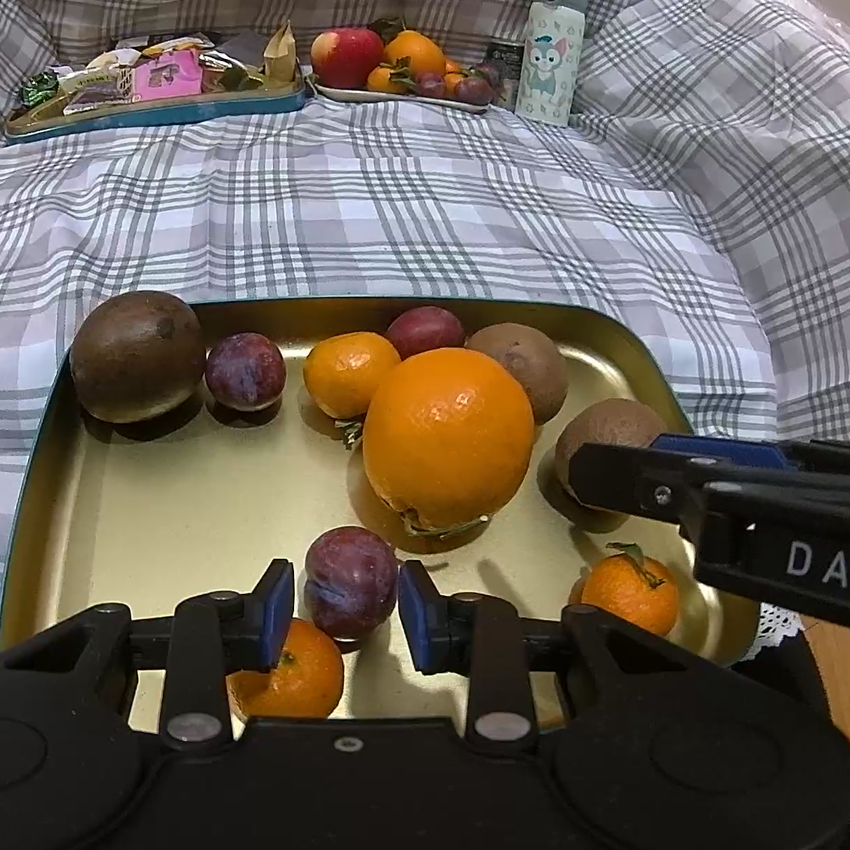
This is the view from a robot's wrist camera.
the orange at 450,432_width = 6.9 cm
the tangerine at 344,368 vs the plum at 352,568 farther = the tangerine
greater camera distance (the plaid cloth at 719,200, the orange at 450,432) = the plaid cloth
